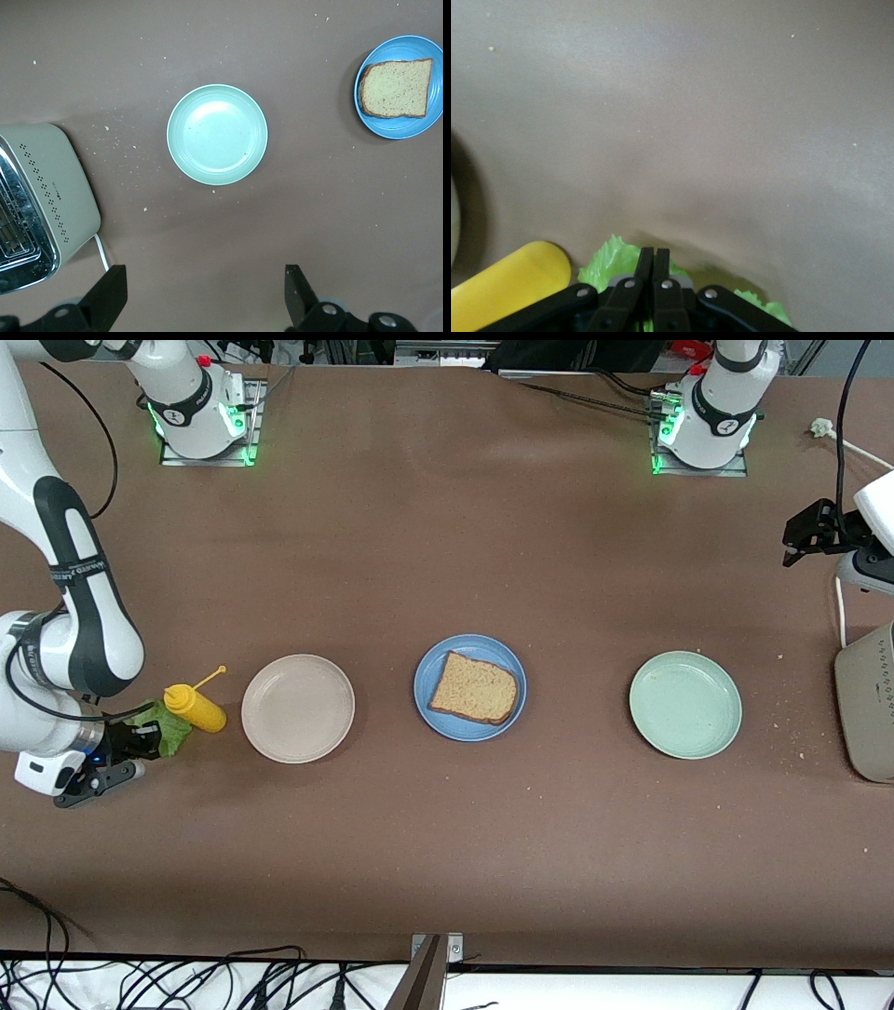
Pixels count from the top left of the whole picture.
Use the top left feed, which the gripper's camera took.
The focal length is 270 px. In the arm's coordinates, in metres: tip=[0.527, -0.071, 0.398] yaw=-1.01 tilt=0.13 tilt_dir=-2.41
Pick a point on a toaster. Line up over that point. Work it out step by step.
Toaster: pixel (42, 201)
Spot straight below the gripper: (213, 158)
Offset right in the picture ≈ -0.255 m
Offset up in the picture ≈ -0.031 m
Picture right, in the arm's axes = (cos(yaw), sin(yaw)) = (cos(-1.01), sin(-1.01)) = (0.532, -0.847)
Picture up, in the arm's axes = (-sin(yaw), cos(yaw)) = (0.847, 0.532)
Move = offset right × picture right + offset up × picture up = -0.255 × (0.532, -0.847) + (-0.031) × (0.847, 0.532) = (-0.162, 0.199) m
New position = tip + move = (0.527, -0.071) + (-0.162, 0.199) = (0.365, 0.128) m
Distance to move = √((-0.162)² + 0.199²) = 0.257 m
Lined up before the move (within 0.02 m)? 0.257 ≥ 0.02, so no
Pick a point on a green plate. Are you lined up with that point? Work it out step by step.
Green plate: pixel (216, 135)
Spot straight below the gripper: (213, 158)
Offset right in the picture ≈ 0.008 m
Offset up in the picture ≈ 0.046 m
Picture right, in the arm's axes = (cos(yaw), sin(yaw)) = (cos(-1.01), sin(-1.01)) = (0.532, -0.847)
Picture up, in the arm's axes = (-sin(yaw), cos(yaw)) = (0.847, 0.532)
Move = offset right × picture right + offset up × picture up = 0.008 × (0.532, -0.847) + 0.046 × (0.847, 0.532) = (0.043, 0.018) m
New position = tip + move = (0.527, -0.071) + (0.043, 0.018) = (0.570, -0.053) m
Distance to move = √(0.043² + 0.018²) = 0.047 m
Lined up (within 0.02 m)? 0.047 ≥ 0.02, so no
